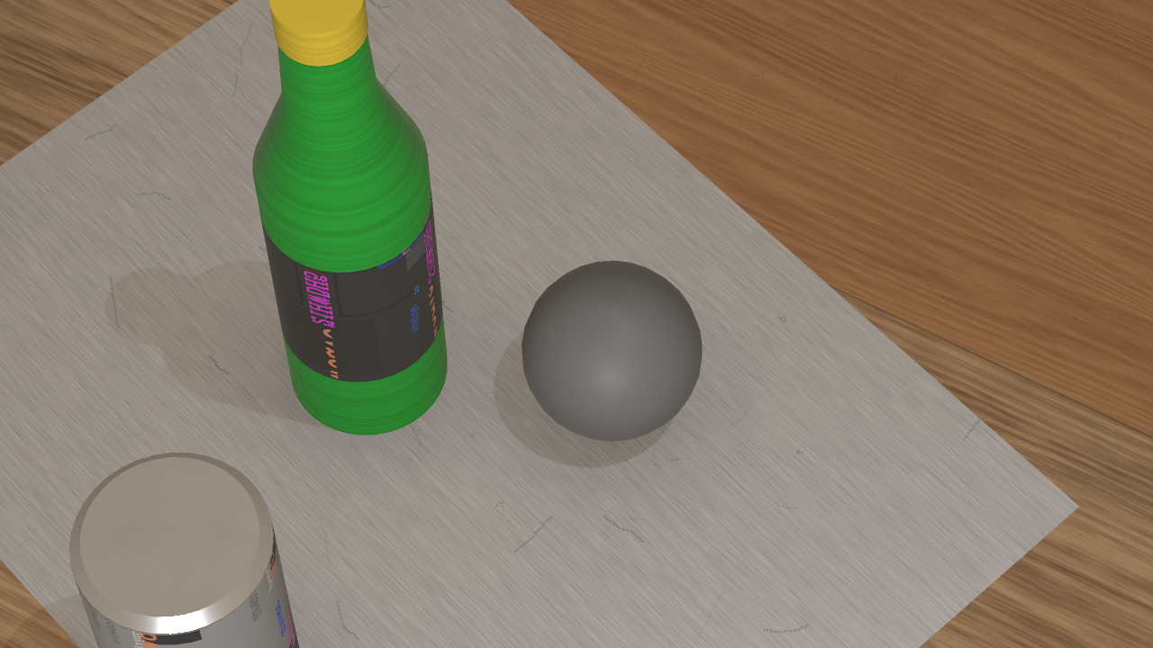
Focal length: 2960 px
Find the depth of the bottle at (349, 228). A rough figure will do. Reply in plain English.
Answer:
Roughly 39 inches.
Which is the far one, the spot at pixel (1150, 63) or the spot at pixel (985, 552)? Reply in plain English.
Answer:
The spot at pixel (1150, 63) is more distant.
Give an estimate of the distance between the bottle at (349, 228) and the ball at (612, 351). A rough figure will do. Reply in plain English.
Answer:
Looks like 5 inches.
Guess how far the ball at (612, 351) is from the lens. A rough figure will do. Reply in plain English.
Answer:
The depth is 42 inches.
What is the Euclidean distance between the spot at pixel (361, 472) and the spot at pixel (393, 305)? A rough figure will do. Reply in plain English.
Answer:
My estimate is 4 inches.
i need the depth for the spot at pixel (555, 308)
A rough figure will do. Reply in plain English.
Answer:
Roughly 42 inches from the viewpoint.
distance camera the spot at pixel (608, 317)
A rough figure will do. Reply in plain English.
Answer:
42 inches or so.
